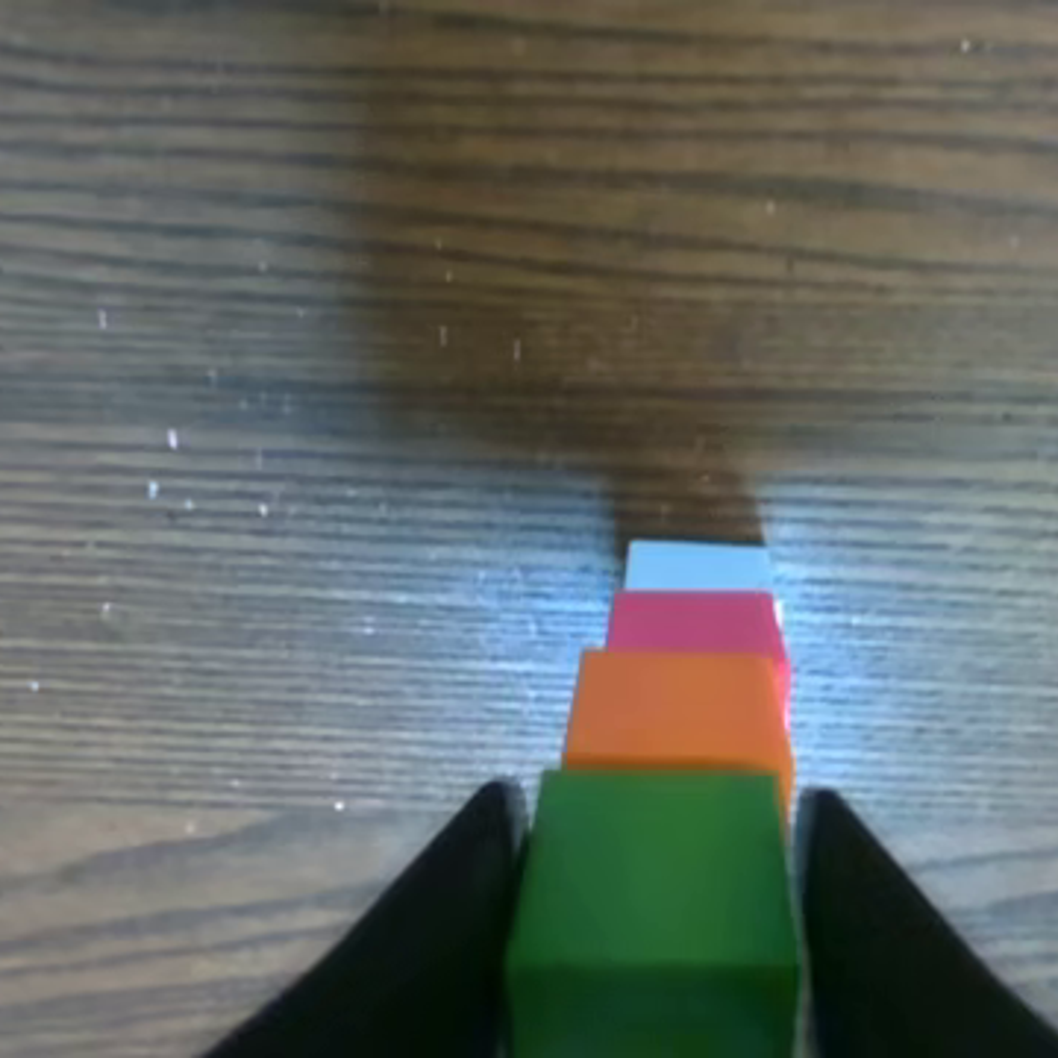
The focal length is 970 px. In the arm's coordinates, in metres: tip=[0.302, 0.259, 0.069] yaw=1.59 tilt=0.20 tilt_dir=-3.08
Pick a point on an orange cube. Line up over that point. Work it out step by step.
Orange cube: at (671, 709)
Where the gripper would land: (660, 834)
Offset right in the picture ≈ 0.001 m
Offset up in the picture ≈ 0.006 m
Picture right, in the arm's axes = (cos(yaw), sin(yaw)) = (cos(1.59), sin(1.59)) = (-0.019, 1.000)
Picture up, in the arm's axes = (-sin(yaw), cos(yaw)) = (-1.000, -0.019)
Move = offset right × picture right + offset up × picture up = 0.001 × (-0.019, 1.000) + 0.006 × (-1.000, -0.019) = (-0.006, 0.001) m
New position = tip + move = (0.302, 0.259) + (-0.006, 0.001) = (0.296, 0.260) m
Distance to move = √((-0.006)² + 0.001²) = 0.006 m
Already lined up (within 0.02 m)? 0.006 < 0.02, so yes
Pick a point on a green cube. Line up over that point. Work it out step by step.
Green cube: at (650, 959)
Where the gripper would land: (660, 834)
Offset right in the picture ≈ 0.000 m
Offset up in the picture ≈ 0.007 m, ignoring height (the point only appears below the landing spot because of the viewpoint)
Picture right, in the arm's axes = (cos(yaw), sin(yaw)) = (cos(1.59), sin(1.59)) = (-0.019, 1.000)
Picture up, in the arm's axes = (-sin(yaw), cos(yaw)) = (-1.000, -0.019)
Move = offset right × picture right + offset up × picture up = 0.000 × (-0.019, 1.000) + 0.007 × (-1.000, -0.019) = (-0.007, 0.000) m
New position = tip + move = (0.302, 0.259) + (-0.007, 0.000) = (0.295, 0.259) m
Distance to move = √((-0.007)² + 0.000²) = 0.007 m
Already lined up (within 0.02 m)? 0.007 < 0.02, so yes
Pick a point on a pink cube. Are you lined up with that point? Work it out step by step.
Pink cube: at (692, 621)
Where the gripper would land: (660, 834)
Offset right in the picture ≈ 0.003 m
Offset up in the picture ≈ 0.005 m
Picture right, in the arm's axes = (cos(yaw), sin(yaw)) = (cos(1.59), sin(1.59)) = (-0.019, 1.000)
Picture up, in the arm's axes = (-sin(yaw), cos(yaw)) = (-1.000, -0.019)
Move = offset right × picture right + offset up × picture up = 0.003 × (-0.019, 1.000) + 0.005 × (-1.000, -0.019) = (-0.005, 0.003) m
New position = tip + move = (0.302, 0.259) + (-0.005, 0.003) = (0.297, 0.262) m
Distance to move = √((-0.005)² + 0.003²) = 0.006 m
Lined up (within 0.02 m)? 0.006 < 0.02, so yes
